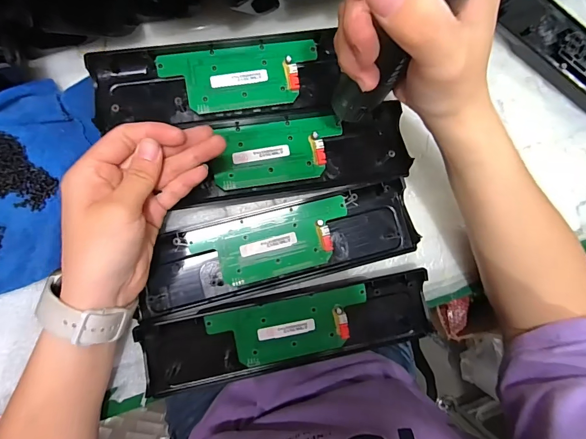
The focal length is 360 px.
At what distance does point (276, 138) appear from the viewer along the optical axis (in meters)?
0.32

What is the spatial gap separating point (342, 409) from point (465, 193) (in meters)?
0.21

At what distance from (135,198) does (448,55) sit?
0.19 m

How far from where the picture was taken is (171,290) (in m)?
0.31

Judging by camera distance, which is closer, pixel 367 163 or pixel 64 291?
pixel 64 291

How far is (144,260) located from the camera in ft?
0.84

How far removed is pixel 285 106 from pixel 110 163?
16.0 cm

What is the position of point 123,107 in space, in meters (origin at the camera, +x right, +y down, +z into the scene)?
(-0.146, -0.096, 0.311)

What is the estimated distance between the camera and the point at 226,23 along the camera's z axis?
1.079 ft

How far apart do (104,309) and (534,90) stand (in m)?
0.42

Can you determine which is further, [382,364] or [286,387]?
[382,364]

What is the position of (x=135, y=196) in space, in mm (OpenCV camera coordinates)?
(-100, -15, 229)

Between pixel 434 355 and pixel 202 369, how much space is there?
1.05 m

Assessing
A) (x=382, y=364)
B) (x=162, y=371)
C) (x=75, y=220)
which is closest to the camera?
(x=75, y=220)

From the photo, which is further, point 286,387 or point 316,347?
point 286,387

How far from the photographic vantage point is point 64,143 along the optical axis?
0.30 meters

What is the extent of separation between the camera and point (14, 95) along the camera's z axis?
289 millimetres

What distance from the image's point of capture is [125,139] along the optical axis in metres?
0.24

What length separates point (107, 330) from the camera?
0.23 m

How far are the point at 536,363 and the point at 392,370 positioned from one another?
19.4 cm

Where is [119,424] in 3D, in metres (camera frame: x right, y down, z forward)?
(-0.444, 0.525, 0.925)

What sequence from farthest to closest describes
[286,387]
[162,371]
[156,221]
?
[286,387], [162,371], [156,221]

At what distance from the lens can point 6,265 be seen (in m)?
0.30
